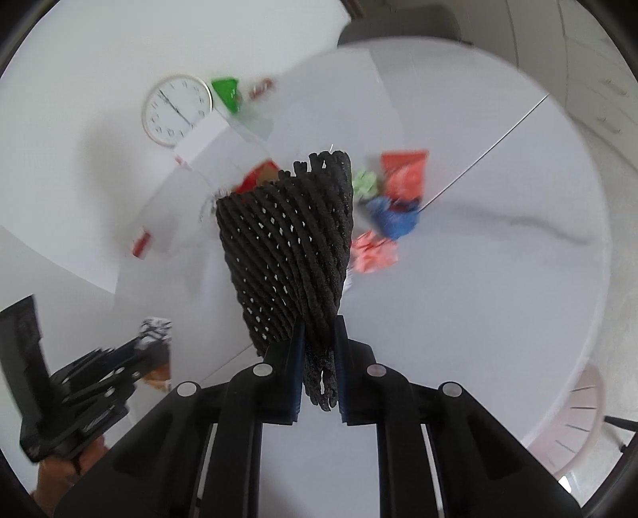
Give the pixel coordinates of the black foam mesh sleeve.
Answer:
(291,255)

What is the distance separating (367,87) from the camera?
399 millimetres

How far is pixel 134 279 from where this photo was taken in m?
0.551

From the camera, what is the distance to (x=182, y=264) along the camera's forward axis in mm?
419

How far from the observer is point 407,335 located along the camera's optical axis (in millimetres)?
189

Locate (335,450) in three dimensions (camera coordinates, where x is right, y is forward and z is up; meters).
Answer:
(0.014, 0.167, -0.165)

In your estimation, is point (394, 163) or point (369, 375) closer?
point (369, 375)

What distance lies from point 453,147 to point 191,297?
436mm

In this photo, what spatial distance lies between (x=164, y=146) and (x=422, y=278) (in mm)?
898

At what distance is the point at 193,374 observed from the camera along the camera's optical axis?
284 mm

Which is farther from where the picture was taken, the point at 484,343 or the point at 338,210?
the point at 484,343

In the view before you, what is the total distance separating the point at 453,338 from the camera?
0.555 ft

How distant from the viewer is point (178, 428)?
0.047m

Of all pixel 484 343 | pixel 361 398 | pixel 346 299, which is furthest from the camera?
pixel 346 299

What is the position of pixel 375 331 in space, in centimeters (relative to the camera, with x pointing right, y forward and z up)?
(4.9, 20.4, -6.0)

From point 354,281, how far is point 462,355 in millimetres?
123

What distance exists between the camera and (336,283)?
0.403ft

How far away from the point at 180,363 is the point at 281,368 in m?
0.321
